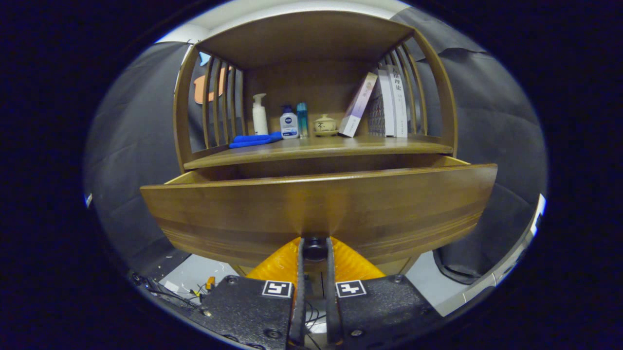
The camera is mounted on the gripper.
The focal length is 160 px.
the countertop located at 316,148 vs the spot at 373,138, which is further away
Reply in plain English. Of the countertop located at 316,148 and the spot at 373,138, the more distant from the viewpoint is the spot at 373,138.
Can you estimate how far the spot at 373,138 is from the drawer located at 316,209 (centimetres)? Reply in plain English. In the real scene, the drawer located at 316,209 and the spot at 373,138 are separated by 29.7 cm, point to point.
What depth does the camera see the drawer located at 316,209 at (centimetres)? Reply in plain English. In this image, the depth of the drawer located at 316,209 is roughly 13.0 cm.
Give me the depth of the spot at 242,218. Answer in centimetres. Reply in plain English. The range from the camera to the spot at 242,218 is 13.4 cm.
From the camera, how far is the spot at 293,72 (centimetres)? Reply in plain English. The z-distance from the camera to the spot at 293,72 is 46.8 cm.
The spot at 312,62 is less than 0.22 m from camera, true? No
